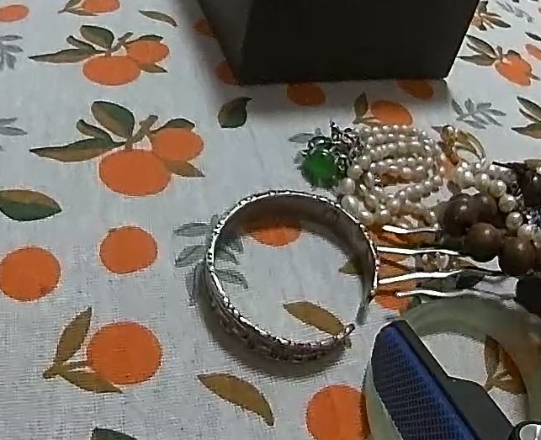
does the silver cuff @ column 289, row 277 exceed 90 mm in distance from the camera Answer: Yes
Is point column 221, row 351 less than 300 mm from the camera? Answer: Yes
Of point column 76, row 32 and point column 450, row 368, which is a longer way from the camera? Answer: point column 76, row 32
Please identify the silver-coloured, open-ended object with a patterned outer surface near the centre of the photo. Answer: A cuff bracelet
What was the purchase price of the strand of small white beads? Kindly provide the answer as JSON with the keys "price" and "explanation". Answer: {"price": null, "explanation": "The purchase price cannot be determined from the photo."}
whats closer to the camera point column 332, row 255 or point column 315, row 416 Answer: point column 315, row 416
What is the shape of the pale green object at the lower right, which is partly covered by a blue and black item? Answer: A circular ring
